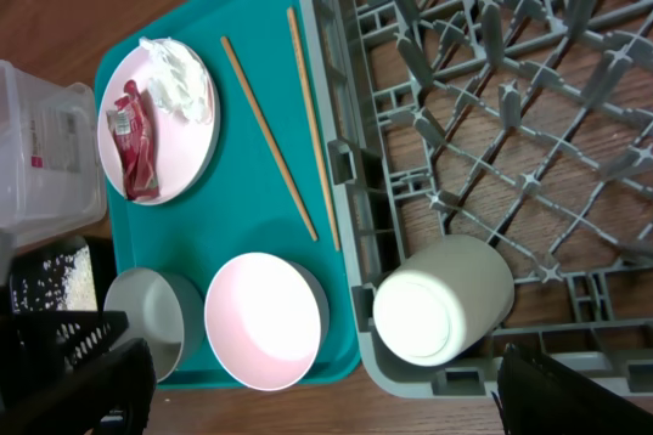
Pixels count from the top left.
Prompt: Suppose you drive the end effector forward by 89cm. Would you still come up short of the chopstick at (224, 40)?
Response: no

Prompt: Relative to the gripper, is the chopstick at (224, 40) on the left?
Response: yes

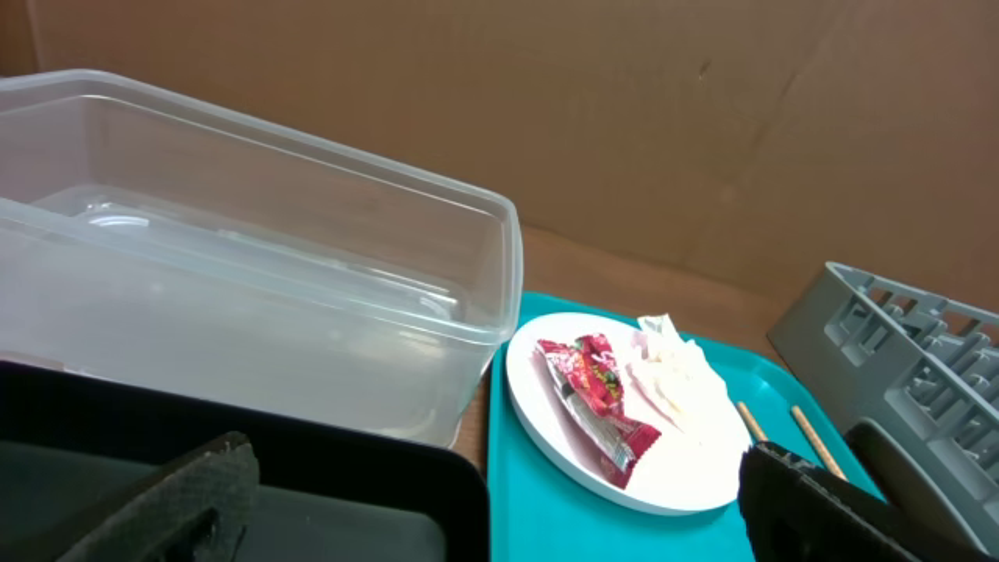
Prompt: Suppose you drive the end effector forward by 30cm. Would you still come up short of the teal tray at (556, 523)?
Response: no

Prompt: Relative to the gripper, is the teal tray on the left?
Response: no

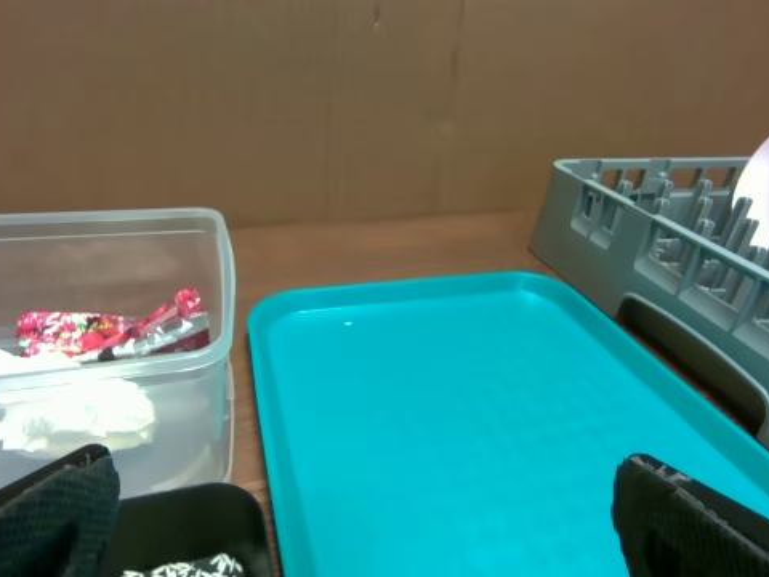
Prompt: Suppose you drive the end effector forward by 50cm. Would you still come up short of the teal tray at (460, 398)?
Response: no

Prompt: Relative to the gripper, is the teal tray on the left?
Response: no

